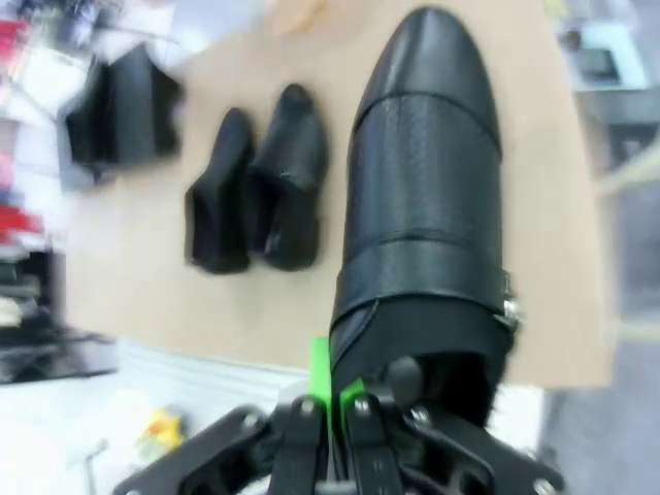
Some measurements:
How wide does the hand have to open to take the black shoe at pixel x=285, y=175?
(A) 99 millimeters (B) 46 millimeters
-> A
Need depth of the black shoe at pixel x=285, y=175 from the camera.
(A) 446 millimeters (B) 670 millimeters
-> A
